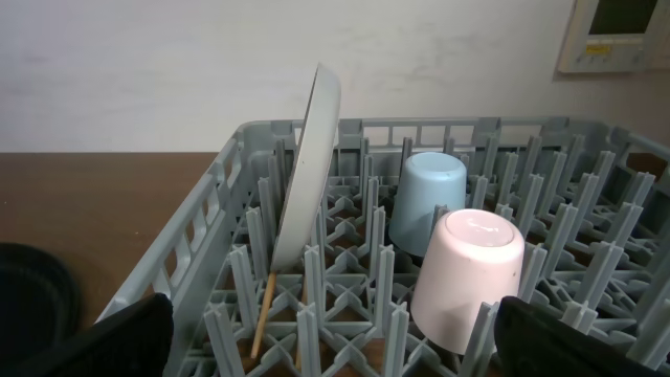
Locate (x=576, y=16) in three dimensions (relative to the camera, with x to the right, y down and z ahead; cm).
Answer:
(37.1, -26.0, 51.1)

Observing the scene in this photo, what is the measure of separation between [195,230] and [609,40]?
656 millimetres

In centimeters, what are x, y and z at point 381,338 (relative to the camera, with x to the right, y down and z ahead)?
(4.0, 12.2, 27.4)

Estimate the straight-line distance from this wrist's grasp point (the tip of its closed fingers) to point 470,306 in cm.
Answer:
15.9

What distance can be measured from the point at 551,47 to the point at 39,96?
0.88 meters

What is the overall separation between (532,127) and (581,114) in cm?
14.2

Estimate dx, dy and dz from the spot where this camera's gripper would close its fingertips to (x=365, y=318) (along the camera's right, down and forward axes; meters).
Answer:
(0.029, 0.076, 0.193)

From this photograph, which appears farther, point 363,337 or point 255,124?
point 255,124

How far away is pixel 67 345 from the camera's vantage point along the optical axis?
64mm

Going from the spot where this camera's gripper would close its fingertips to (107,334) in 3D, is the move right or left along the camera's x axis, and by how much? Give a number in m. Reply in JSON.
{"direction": "left", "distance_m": 0.046}

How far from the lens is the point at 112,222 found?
44.5cm

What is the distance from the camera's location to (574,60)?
54.1cm

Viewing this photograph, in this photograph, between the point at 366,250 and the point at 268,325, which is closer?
the point at 268,325

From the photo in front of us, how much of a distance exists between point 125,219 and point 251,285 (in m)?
0.29

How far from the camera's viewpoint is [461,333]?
0.754ft

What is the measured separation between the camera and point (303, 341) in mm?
200

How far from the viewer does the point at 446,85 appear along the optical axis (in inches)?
22.36

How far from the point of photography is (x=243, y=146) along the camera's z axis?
0.45 m

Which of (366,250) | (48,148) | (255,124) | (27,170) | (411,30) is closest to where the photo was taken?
(366,250)

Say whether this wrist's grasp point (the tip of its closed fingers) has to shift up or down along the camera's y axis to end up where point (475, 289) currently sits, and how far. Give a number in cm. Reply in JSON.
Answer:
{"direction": "down", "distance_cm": 2.9}

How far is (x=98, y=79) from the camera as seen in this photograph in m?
0.58

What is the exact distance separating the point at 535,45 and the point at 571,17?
0.193ft

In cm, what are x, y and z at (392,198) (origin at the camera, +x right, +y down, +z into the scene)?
(7.9, 1.4, 45.1)

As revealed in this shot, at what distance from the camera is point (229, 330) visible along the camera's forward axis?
206 millimetres

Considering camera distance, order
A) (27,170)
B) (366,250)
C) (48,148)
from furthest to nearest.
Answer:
(48,148)
(27,170)
(366,250)

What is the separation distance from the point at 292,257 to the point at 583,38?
0.58 metres

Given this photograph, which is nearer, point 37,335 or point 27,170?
point 37,335
